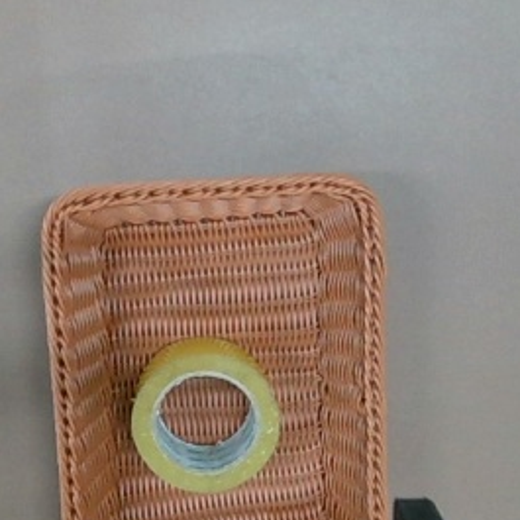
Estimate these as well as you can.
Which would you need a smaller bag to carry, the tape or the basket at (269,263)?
the tape
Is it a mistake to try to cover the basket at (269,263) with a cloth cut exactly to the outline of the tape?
yes
